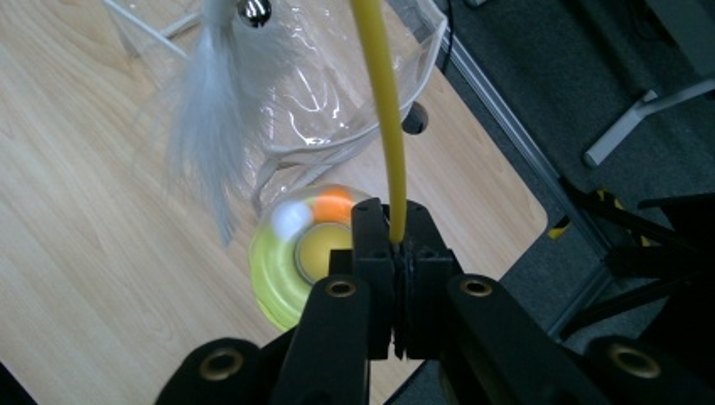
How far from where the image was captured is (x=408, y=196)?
0.489m

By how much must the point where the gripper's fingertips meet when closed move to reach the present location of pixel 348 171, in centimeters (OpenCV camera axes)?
(-2.0, -4.6, 35.7)

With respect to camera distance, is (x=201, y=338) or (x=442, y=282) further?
(x=201, y=338)

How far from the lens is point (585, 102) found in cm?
151.3

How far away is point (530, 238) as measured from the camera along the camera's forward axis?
1.740 feet

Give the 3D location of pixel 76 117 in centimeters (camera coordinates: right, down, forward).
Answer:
(-30.2, -9.2, 39.2)

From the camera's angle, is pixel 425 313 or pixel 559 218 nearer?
pixel 425 313

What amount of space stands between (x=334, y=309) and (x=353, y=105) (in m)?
0.445

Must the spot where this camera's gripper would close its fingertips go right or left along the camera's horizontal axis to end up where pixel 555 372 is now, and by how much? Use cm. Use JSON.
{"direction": "right", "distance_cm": 1.9}

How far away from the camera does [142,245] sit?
39.0 cm

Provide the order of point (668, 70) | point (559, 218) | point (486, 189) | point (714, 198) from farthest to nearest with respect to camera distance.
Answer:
point (668, 70)
point (559, 218)
point (714, 198)
point (486, 189)

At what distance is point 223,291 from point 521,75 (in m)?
1.439

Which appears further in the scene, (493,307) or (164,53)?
(164,53)

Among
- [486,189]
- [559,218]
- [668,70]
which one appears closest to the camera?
[486,189]

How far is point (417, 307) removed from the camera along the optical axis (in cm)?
8.1

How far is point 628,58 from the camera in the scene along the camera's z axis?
1628mm

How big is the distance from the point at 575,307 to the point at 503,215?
3.628 feet

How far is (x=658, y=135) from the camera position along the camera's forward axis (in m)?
1.603

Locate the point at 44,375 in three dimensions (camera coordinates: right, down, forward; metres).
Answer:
(-0.299, 0.166, 0.350)

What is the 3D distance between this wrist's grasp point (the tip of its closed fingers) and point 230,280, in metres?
0.342

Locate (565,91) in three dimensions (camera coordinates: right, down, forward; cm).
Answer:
(85.4, -45.1, 149.0)

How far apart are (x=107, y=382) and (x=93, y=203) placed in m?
0.182

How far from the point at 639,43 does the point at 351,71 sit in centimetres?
183.8

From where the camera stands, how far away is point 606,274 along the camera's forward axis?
4.680ft

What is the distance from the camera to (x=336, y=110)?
0.478 metres

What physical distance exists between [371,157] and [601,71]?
5.177 ft

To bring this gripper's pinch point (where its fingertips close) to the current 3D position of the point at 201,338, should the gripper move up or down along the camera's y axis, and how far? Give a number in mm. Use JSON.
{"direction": "down", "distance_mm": 140}
